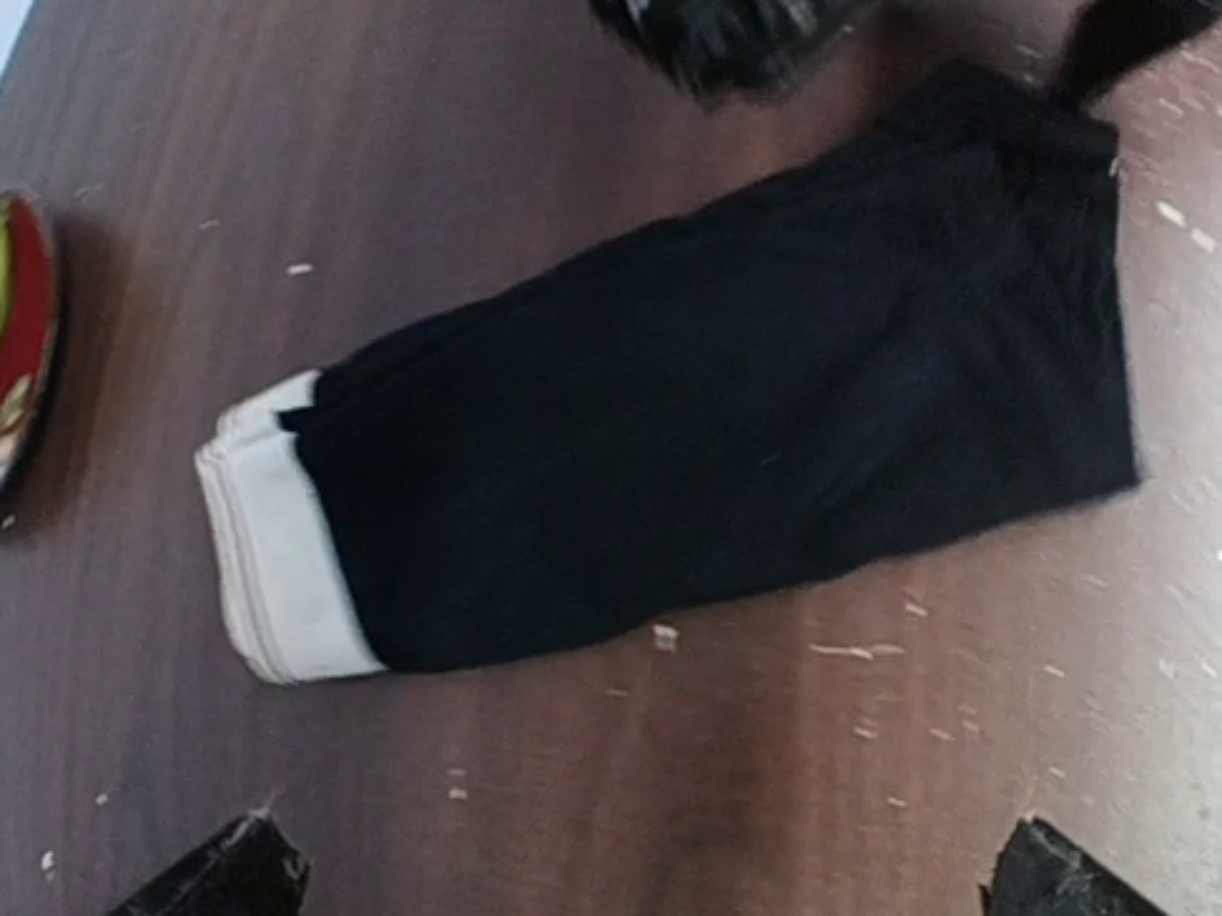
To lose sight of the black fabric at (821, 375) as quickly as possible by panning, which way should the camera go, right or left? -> left
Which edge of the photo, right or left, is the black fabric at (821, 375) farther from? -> left
